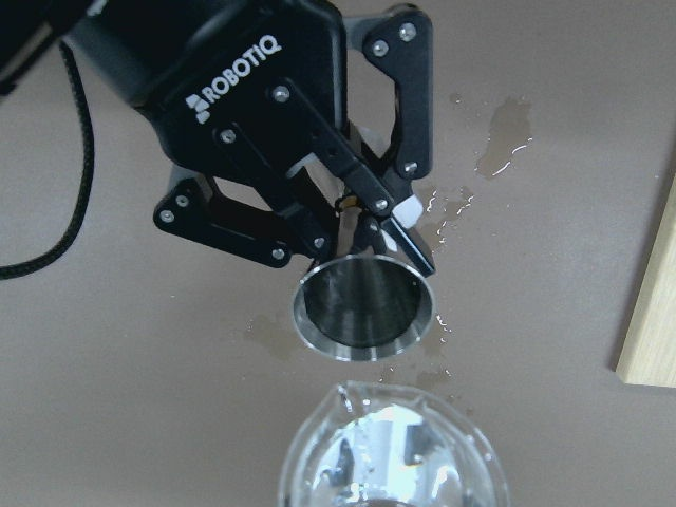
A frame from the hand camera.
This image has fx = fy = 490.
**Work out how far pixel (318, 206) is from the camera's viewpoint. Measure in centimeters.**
21.3 cm or so.

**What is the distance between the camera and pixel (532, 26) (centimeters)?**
Its depth is about 34.3 cm.

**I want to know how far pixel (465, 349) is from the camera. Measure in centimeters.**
Estimated at 43.0 cm.

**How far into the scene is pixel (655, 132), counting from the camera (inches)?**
14.3 in or so.

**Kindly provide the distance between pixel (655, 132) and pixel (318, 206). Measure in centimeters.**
My estimate is 29.6 cm.

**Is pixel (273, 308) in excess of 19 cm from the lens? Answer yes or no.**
yes

